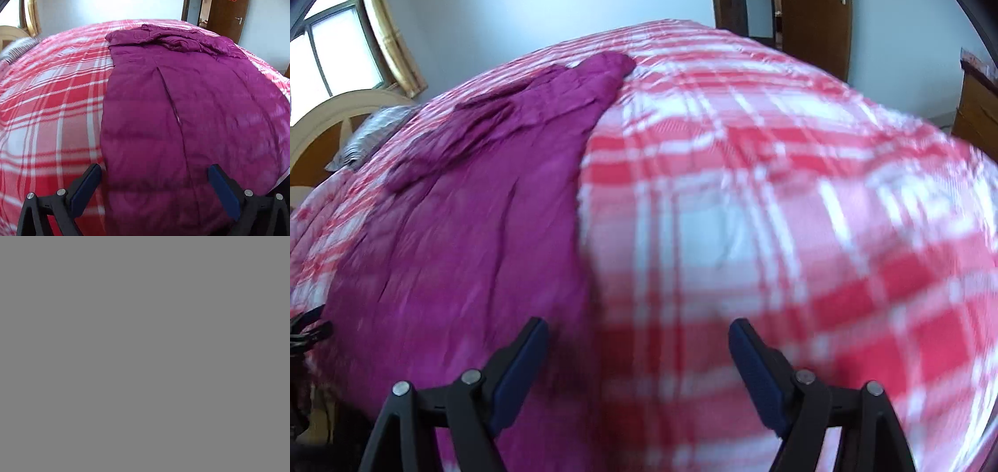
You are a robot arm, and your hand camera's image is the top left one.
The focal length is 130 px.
camera to the red plaid bedspread seen at x=48, y=108 distance pls
Give it in mm. No need to be exact. Leave out the unit. 142
What distance is the spot at x=161, y=84 from the camera at? Give it in mm. No need to be exact. Leave out the unit. 154
Can you estimate how far the red plaid bedspread seen at x=48, y=108 is from the spot at x=161, y=84? Give it in mm. No need to be exact. Leave out the unit. 156
Which one is deeper in the image, the spot at x=191, y=93 or the spot at x=177, y=154? spot at x=191, y=93
Relative to the camera, is the spot at x=189, y=106 farther off than the spot at x=186, y=25? Nope.
